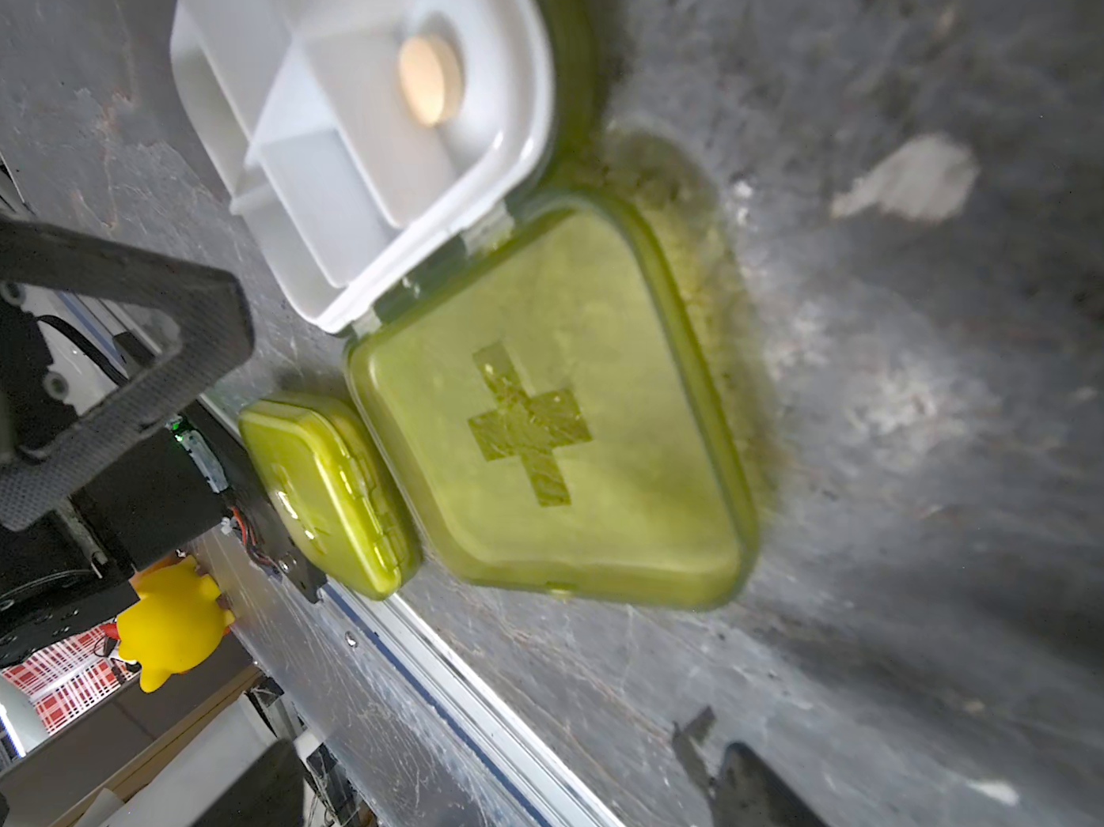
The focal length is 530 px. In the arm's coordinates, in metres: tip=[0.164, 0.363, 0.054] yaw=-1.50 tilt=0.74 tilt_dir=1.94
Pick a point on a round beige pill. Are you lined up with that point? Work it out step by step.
Round beige pill: at (430, 77)
Spot straight below the gripper: (654, 596)
Error right in the picture ~ -0.048 m
Error up in the picture ~ 0.092 m
Picture right, in the arm's axes = (cos(yaw), sin(yaw)) = (cos(-1.50), sin(-1.50)) = (0.071, -0.997)
Picture up, in the arm's axes = (-sin(yaw), cos(yaw)) = (0.997, 0.071)
Move = error right * picture right + error up * picture up = -0.048 * (0.071, -0.997) + 0.092 * (0.997, 0.071) = (0.088, 0.054) m
New position = tip + move = (0.164, 0.363) + (0.088, 0.054) = (0.252, 0.417) m
Length of the move = sqrt(0.088**2 + 0.054**2) = 0.103 m
Lined up (within 0.02 m)? 0.103 >= 0.02, so no
